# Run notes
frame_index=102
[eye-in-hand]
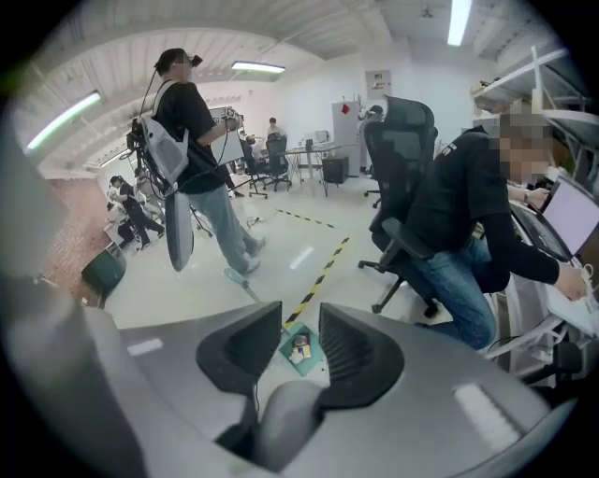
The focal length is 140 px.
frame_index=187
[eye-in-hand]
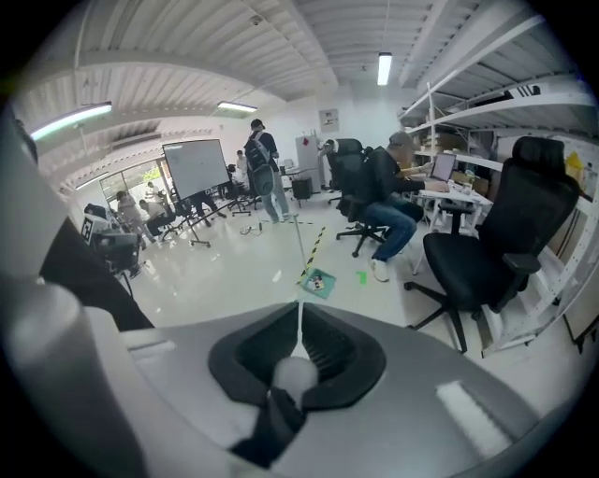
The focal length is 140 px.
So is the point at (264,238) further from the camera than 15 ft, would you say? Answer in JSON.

{"value": false}

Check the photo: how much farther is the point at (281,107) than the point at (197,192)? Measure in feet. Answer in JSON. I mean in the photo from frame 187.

{"value_ft": 3.8}

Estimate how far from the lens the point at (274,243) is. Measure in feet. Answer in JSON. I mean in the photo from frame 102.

{"value_ft": 5.1}

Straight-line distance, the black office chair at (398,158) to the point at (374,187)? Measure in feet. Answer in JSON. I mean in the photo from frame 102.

{"value_ft": 6.7}

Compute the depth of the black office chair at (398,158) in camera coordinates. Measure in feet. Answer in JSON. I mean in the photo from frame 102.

{"value_ft": 1.8}

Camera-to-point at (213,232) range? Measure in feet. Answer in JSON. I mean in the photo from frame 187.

{"value_ft": 8.5}

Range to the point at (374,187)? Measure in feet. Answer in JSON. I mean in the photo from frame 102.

{"value_ft": 7.7}

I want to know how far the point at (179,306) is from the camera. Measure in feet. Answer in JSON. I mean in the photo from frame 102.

{"value_ft": 3.5}

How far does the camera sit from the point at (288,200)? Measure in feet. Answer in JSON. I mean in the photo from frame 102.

{"value_ft": 7.9}

